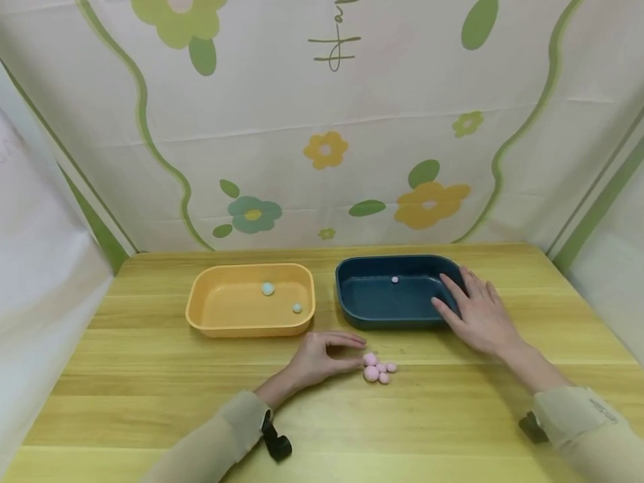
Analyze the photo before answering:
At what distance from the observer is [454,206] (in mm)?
716

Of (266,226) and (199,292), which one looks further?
(266,226)

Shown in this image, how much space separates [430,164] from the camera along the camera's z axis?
24.48 inches

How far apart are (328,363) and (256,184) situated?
0.391 metres

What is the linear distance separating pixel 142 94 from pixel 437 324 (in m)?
0.690

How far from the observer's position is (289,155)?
0.579 metres

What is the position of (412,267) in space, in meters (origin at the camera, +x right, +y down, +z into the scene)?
(0.199, 0.064, 0.726)

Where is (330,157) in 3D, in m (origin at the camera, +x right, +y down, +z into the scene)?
(0.016, -0.174, 0.590)

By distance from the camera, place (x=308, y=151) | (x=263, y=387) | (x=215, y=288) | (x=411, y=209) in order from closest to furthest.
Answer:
(x=263, y=387), (x=308, y=151), (x=215, y=288), (x=411, y=209)

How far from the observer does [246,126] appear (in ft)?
1.728

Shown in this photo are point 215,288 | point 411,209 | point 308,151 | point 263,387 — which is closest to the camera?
point 263,387

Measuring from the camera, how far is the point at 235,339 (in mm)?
583

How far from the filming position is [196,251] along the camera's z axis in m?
0.783

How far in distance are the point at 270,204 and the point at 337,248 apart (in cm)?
21.7

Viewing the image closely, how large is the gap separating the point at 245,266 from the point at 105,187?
1.136ft

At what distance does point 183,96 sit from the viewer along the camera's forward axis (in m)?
0.476

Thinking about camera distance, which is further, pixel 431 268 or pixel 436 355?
pixel 431 268

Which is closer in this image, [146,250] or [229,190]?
[229,190]

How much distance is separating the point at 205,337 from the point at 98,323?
0.244 metres

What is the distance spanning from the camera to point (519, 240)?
2.597 ft

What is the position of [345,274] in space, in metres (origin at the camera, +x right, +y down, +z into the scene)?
(0.053, 0.082, 0.717)

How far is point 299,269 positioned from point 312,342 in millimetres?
210

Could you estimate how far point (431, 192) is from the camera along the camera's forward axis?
681 mm
